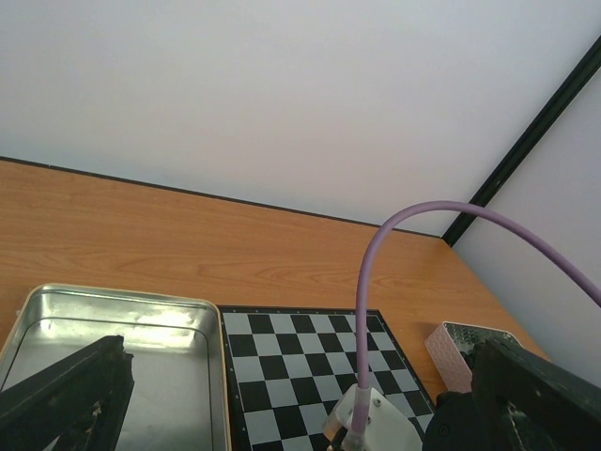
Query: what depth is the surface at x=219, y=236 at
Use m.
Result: 0.613
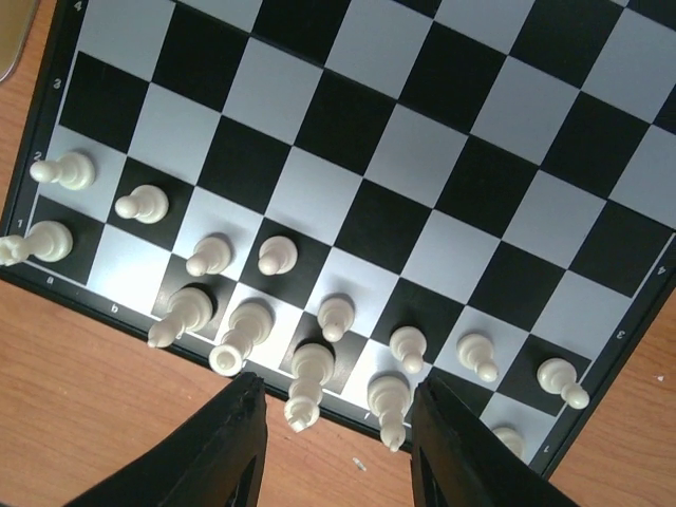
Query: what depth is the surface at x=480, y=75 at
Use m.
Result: 0.159
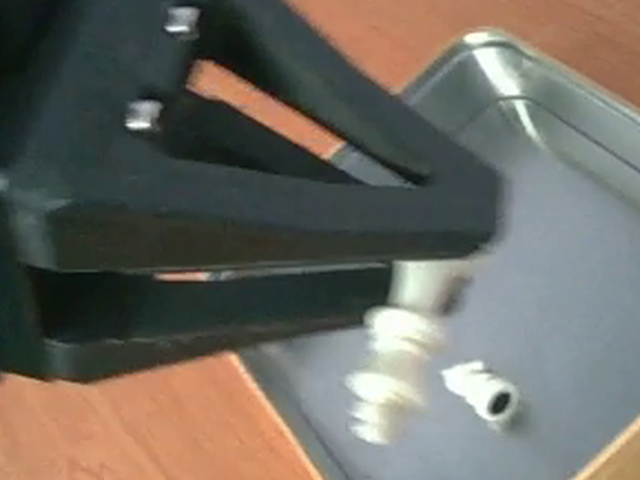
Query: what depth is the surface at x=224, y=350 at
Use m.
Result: 0.163
